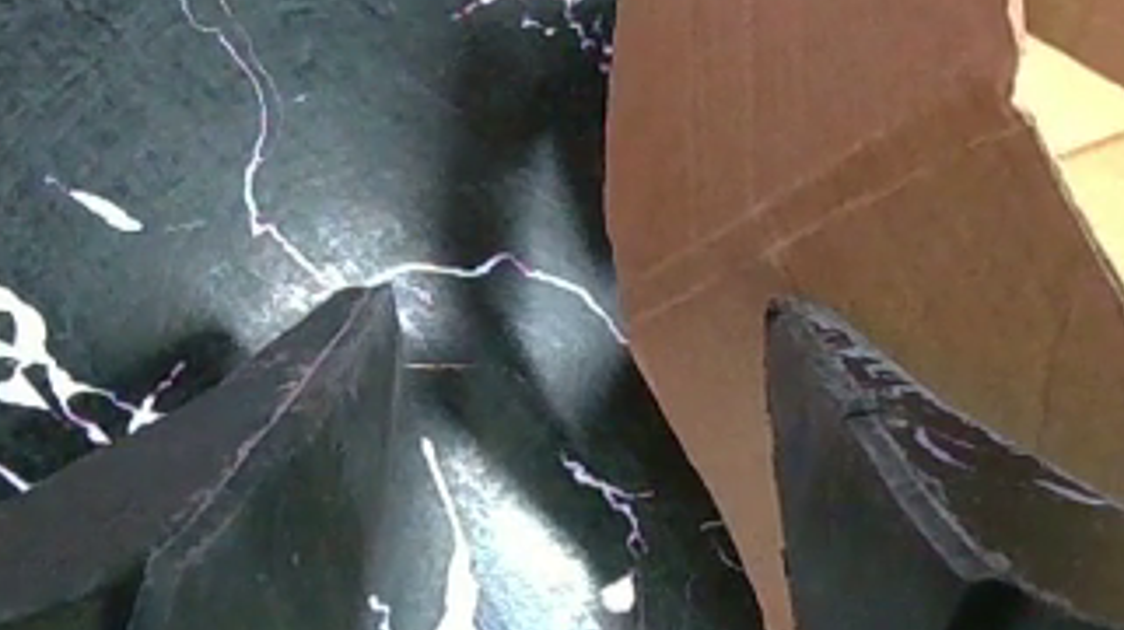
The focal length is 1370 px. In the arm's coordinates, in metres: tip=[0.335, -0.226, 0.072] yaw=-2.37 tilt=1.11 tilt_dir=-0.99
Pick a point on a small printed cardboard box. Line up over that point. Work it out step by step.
Small printed cardboard box: pixel (1013, 68)
Spot straight below the gripper: (435, 359)
Offset right in the picture ≈ 0.022 m
Offset up in the picture ≈ 0.020 m
Picture right, in the arm's axes = (cos(yaw), sin(yaw)) = (cos(-2.37), sin(-2.37)) = (-0.717, -0.697)
Picture up, in the arm's axes = (-sin(yaw), cos(yaw)) = (0.697, -0.717)
Move = offset right × picture right + offset up × picture up = 0.022 × (-0.717, -0.697) + 0.020 × (0.697, -0.717) = (-0.002, -0.030) m
Goal = tip + move = (0.335, -0.226) + (-0.002, -0.030) = (0.333, -0.256) m
Distance to move = √((-0.002)² + (-0.030)²) = 0.030 m
Already lined up (within 0.02 m)? 0.030 ≥ 0.02, so no
